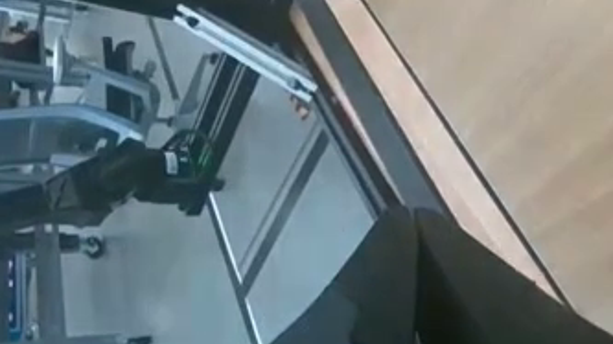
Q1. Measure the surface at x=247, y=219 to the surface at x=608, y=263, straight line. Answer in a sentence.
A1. A straight line from the surface at x=247, y=219 to the surface at x=608, y=263 would be 99.7 inches long.

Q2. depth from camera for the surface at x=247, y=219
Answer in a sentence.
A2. Relative to the camera, the surface at x=247, y=219 sits at a depth of 104.3 inches.

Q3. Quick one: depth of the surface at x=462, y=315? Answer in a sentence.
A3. The surface at x=462, y=315 appears at a camera distance of 2.9 inches.

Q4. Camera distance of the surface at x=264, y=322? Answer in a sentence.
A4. The z-distance from the camera to the surface at x=264, y=322 is 95.4 inches.

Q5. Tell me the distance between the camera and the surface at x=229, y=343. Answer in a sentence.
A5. The camera is separated from the surface at x=229, y=343 by 104.4 inches.

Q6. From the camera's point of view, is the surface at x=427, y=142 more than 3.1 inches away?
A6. Yes

